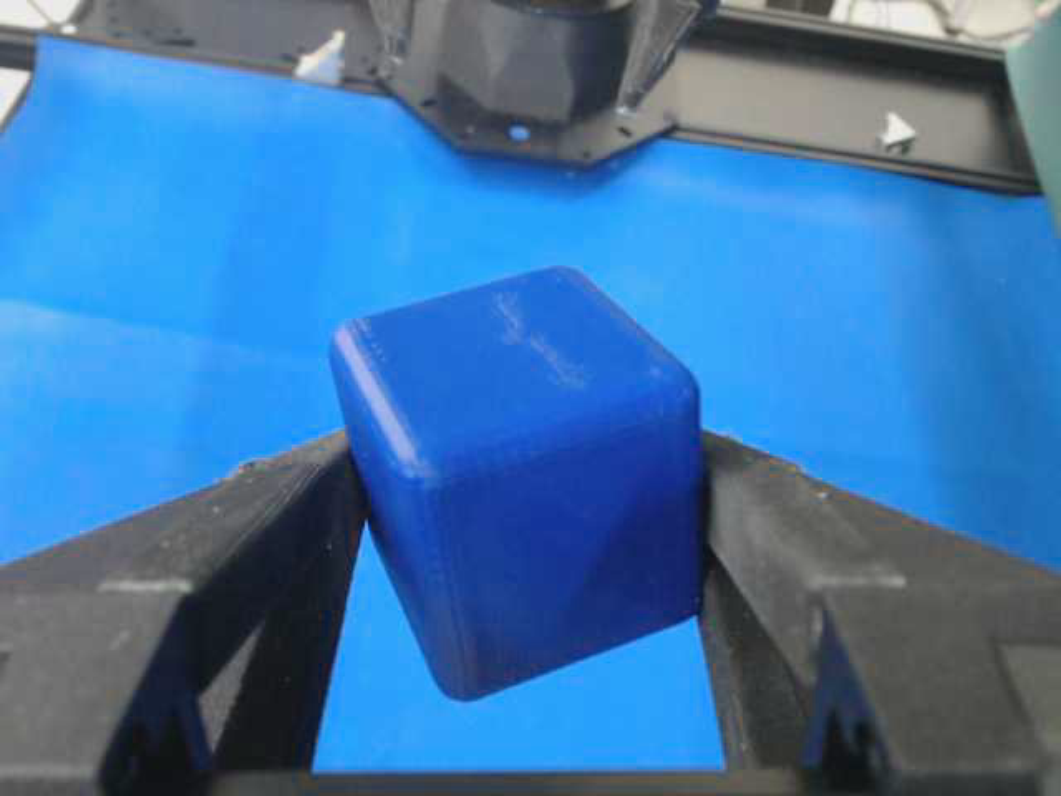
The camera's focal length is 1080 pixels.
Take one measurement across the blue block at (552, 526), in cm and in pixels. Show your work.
Real size ≈ 5.1 cm
Edge pixels: (487, 285), (588, 658)
Apparent size = √((588 - 487)² + (658 - 285)²) = 386 px
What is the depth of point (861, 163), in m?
0.730
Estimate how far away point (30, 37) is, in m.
0.688
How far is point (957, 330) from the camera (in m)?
0.646
